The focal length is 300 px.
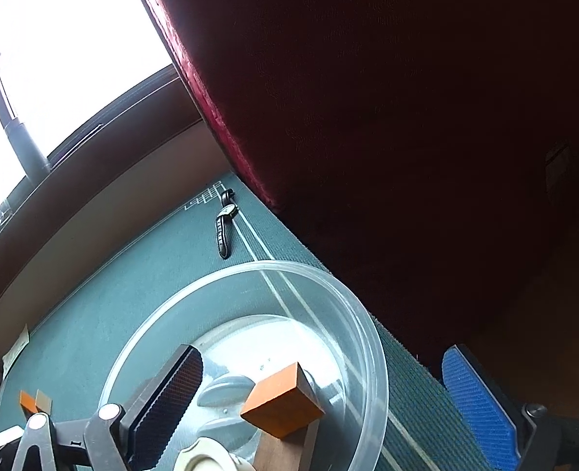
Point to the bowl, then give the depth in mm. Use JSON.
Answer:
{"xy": [372, 332], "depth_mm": 146}

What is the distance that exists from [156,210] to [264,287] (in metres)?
0.464

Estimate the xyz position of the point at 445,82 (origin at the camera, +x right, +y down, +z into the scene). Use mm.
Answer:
(267, -282, 435)

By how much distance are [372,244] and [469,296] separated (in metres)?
0.382

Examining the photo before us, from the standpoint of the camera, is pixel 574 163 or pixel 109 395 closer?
pixel 109 395

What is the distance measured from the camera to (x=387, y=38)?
378mm

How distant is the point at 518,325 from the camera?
2.052 ft

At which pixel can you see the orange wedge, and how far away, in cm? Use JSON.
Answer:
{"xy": [281, 400], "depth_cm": 12.1}

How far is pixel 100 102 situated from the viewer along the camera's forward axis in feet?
2.000

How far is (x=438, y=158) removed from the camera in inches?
19.07

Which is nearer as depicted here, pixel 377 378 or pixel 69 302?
pixel 377 378

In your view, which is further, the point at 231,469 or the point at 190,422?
the point at 190,422

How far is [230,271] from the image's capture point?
9.78 inches

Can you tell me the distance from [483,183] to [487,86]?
0.216 meters

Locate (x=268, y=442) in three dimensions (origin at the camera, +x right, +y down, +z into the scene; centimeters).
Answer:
(-1.5, 11.1, 13.5)

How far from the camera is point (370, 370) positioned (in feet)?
0.420

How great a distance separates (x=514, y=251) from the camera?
68.8cm

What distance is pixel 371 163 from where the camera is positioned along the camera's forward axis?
446 millimetres

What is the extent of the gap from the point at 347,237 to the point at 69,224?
0.606 metres

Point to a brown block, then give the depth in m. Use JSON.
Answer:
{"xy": [284, 469], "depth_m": 0.119}
